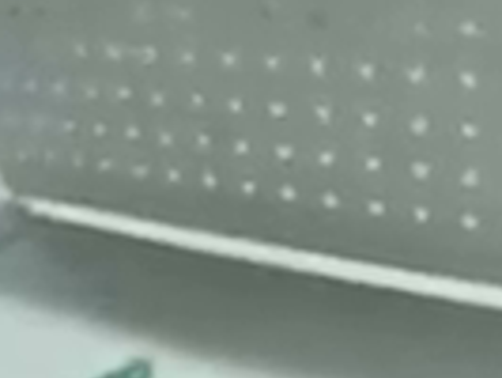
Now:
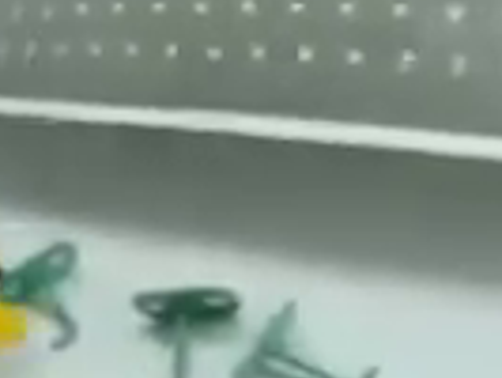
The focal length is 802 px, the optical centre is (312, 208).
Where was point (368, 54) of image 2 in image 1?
[426, 210]
